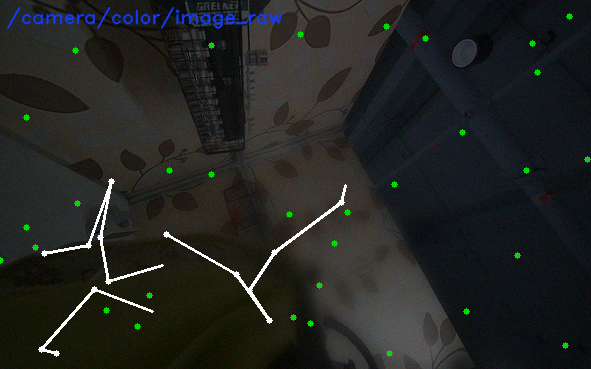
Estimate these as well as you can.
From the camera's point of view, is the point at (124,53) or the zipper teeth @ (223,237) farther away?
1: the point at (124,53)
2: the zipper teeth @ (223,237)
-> 1
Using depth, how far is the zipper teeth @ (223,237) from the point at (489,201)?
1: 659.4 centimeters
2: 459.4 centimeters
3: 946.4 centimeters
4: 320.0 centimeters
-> 4
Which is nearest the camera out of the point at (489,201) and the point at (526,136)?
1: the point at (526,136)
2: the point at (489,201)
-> 1
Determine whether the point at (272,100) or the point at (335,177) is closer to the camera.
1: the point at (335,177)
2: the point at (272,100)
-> 2
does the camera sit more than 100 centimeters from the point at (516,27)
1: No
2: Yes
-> 2
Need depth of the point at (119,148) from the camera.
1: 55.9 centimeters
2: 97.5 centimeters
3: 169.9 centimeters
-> 1
